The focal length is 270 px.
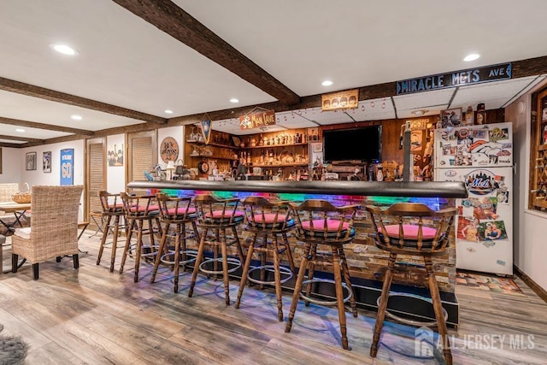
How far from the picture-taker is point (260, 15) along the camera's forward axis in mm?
2096

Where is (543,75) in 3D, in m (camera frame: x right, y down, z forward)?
(2.79, -1.10, 2.83)

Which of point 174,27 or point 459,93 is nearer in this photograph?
point 174,27

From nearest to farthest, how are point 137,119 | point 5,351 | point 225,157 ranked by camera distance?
point 5,351
point 137,119
point 225,157

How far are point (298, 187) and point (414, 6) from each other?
1639mm

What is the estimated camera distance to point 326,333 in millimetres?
2104

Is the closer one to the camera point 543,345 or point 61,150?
point 543,345

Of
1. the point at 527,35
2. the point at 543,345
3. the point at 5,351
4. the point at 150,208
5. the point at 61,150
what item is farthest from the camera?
the point at 61,150

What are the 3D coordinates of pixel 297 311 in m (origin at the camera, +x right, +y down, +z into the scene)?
(0.21, 1.15, 2.45)

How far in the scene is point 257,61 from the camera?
2926 millimetres

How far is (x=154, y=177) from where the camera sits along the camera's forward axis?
5.07m

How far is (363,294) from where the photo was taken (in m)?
2.45

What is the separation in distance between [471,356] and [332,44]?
8.74ft

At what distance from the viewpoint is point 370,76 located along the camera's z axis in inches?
130

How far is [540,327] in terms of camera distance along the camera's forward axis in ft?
7.34

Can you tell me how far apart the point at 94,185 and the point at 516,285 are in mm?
8174

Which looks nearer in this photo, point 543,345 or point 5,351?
point 5,351

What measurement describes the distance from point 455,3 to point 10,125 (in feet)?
25.9

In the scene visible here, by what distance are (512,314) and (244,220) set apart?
266 cm

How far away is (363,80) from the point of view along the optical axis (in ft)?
11.3

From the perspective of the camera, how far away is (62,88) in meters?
3.75

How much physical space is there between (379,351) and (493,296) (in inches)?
72.7

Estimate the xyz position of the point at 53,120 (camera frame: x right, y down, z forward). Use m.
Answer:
(-4.49, -1.27, 5.59)
